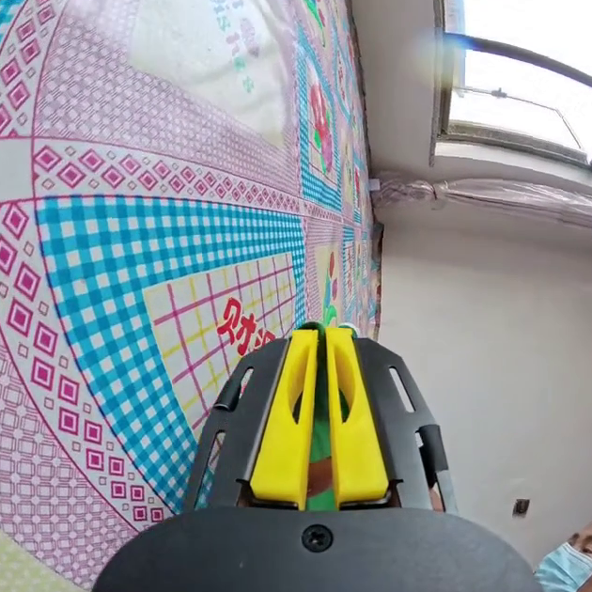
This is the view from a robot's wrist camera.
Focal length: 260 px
Operator: Depth estimate for pixel 278,287, please. (Unit: cm)
Robot: The z-distance from the camera to pixel 278,287 is 26.8 cm.
Operator: Looking at this photo, what's the depth of pixel 503,185, in cm?
Robot: In camera coordinates, pixel 503,185 has a depth of 132.8 cm.
Operator: Judging from the image, how far is pixel 195,381 from pixel 278,287, in cm?
Robot: The distance of pixel 195,381 from pixel 278,287 is about 14.0 cm.
Operator: Depth reading at pixel 465,192, in cm?
Robot: Pixel 465,192 is at a depth of 144.5 cm.
Operator: Find the real distance, not the image one, between pixel 134,180 and pixel 465,192. (Unit: cm)
Robot: The vector from pixel 134,180 to pixel 465,192 has a length of 187.8 cm.
Operator: Okay, pixel 195,381 versus pixel 134,180: which one's closer to the camera?
Robot: For pixel 195,381 versus pixel 134,180, closer to the camera is pixel 134,180.
Operator: depth from camera for pixel 217,337
(Unit: cm)
Robot: The distance between the camera and pixel 217,337 comes out to 17.3 cm.
